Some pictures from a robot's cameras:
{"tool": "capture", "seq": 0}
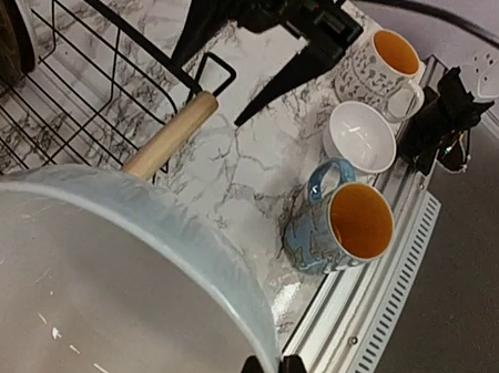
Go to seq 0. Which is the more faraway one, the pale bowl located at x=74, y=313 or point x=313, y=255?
point x=313, y=255
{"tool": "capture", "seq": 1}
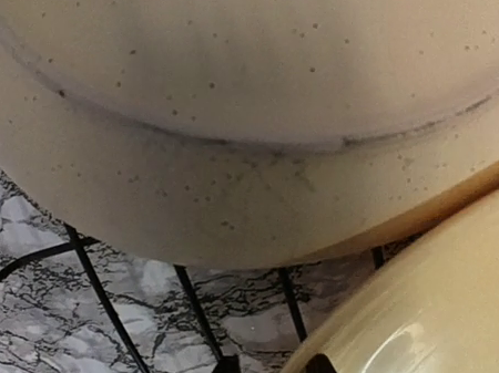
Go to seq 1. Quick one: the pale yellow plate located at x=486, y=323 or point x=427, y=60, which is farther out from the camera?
pale yellow plate located at x=486, y=323
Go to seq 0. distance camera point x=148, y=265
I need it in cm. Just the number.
13.6
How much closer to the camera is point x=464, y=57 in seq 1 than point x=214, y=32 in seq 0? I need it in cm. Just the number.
18.7
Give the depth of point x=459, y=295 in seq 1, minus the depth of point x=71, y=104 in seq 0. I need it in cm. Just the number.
-34.6
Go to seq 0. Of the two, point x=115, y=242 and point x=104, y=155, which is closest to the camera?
point x=115, y=242
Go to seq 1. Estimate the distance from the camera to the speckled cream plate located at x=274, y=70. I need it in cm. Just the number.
5.7
